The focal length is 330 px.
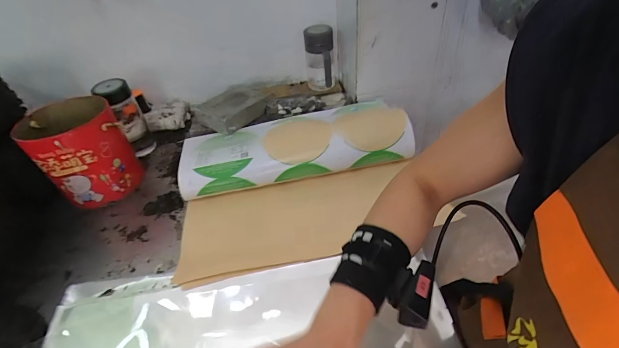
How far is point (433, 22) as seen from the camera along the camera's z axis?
76.0cm

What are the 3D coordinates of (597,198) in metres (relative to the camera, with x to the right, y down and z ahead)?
(0.184, 0.015, 0.208)

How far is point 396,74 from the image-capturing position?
86.3 cm

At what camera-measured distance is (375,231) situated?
36.8 centimetres

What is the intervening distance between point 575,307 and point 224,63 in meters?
0.917

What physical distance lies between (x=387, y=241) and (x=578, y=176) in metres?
0.182

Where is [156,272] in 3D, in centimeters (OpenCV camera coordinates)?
(-27.0, 17.3, 57.5)

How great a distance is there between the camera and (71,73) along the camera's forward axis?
0.903 metres

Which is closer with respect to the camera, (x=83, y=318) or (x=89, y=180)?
(x=83, y=318)

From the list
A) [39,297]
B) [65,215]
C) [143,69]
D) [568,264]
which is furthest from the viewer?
[143,69]

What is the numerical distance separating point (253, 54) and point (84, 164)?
50.8 centimetres

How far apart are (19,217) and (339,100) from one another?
71.7cm

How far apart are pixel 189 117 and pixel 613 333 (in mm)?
944

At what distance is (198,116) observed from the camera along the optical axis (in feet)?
2.711

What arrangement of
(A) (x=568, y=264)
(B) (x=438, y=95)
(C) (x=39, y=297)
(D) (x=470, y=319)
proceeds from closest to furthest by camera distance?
(A) (x=568, y=264) → (D) (x=470, y=319) → (C) (x=39, y=297) → (B) (x=438, y=95)

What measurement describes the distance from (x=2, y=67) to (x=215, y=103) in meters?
0.588

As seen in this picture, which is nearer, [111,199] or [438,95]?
[111,199]

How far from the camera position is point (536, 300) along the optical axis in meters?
0.252

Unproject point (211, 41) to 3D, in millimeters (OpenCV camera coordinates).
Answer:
(-234, -317, 779)

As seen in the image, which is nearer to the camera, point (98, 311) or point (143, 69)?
point (98, 311)

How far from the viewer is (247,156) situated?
0.685 metres

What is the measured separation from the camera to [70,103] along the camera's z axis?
0.699m

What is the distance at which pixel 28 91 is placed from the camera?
0.915 metres
